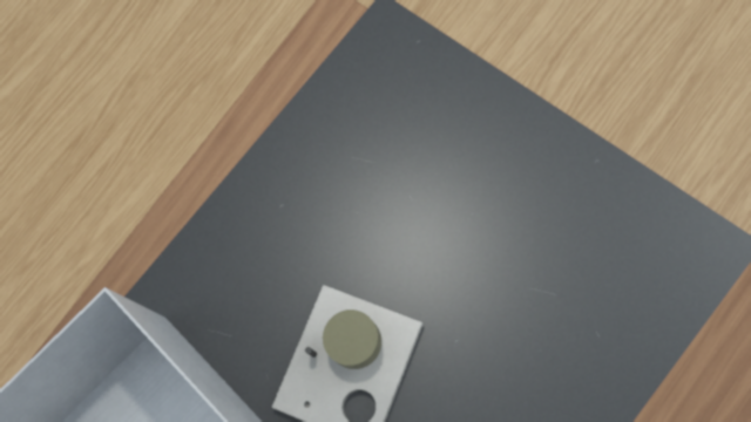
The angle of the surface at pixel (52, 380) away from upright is 0°.
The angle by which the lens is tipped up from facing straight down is 18°.
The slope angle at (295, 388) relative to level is 0°.
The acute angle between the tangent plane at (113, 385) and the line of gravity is 90°.
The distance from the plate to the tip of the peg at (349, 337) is 1 inch.
